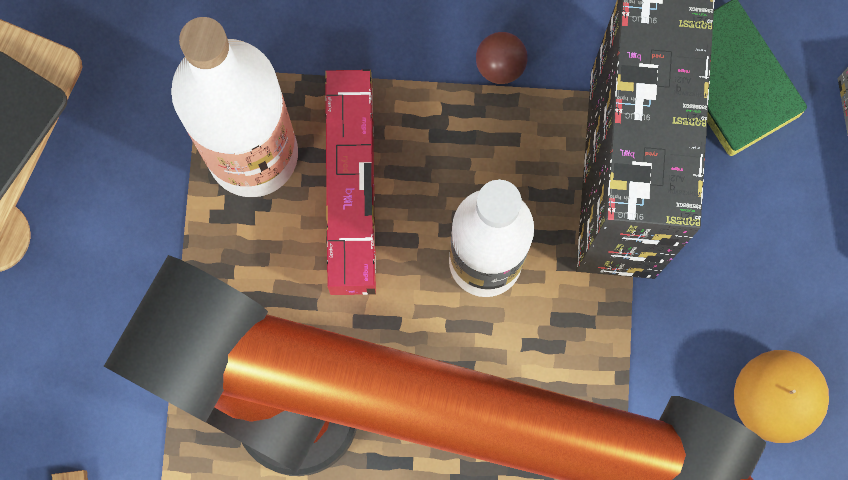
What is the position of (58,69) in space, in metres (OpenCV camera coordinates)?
(-0.277, -0.129, 1.187)

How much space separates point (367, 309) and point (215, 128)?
244 millimetres

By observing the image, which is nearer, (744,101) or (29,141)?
(29,141)

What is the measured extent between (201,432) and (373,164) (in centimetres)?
25.8

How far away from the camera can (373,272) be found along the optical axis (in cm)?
123.5

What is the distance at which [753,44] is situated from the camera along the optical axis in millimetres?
1296

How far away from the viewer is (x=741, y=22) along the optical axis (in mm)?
1299

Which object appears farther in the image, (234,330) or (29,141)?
(29,141)

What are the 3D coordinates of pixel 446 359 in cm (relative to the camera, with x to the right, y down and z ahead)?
(1.8, 9.7, 126.9)

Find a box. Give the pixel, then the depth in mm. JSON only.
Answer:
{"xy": [350, 182], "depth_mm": 1249}

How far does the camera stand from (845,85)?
129.6 cm

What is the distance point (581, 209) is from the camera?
4.210 ft

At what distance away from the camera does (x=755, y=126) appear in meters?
1.283

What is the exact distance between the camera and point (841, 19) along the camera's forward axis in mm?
1326

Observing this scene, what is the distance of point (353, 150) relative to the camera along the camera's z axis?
4.112 feet

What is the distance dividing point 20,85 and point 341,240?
0.892 ft

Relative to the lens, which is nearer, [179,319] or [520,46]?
[179,319]

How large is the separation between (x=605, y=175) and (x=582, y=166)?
0.640 ft
